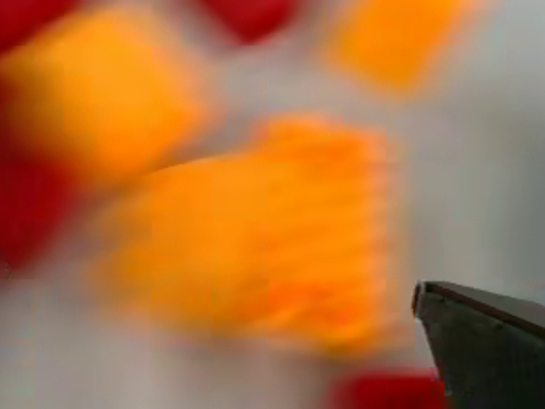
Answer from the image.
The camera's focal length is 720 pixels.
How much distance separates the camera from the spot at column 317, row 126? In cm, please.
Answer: 18.8cm
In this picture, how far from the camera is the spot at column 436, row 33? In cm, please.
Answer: 21.4cm
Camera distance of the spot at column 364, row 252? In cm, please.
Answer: 17.5cm
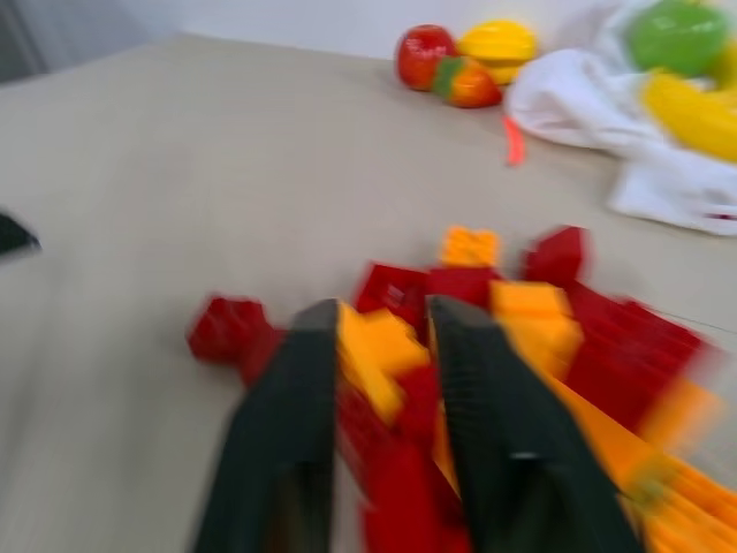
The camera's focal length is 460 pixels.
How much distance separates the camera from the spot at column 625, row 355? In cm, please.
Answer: 16.2cm
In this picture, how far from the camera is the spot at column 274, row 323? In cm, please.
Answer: 22.5cm
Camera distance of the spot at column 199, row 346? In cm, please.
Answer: 19.6cm
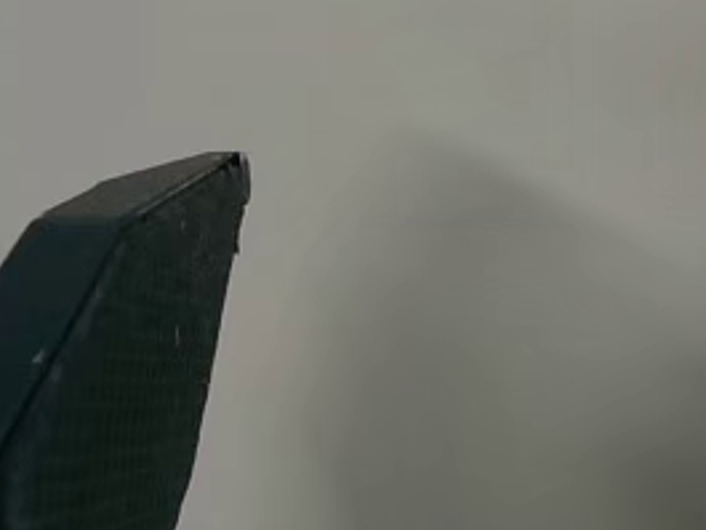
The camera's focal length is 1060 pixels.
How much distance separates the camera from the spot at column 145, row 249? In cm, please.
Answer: 7.8cm
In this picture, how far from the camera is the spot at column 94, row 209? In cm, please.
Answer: 8.1cm
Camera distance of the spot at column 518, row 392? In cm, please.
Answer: 11.1cm
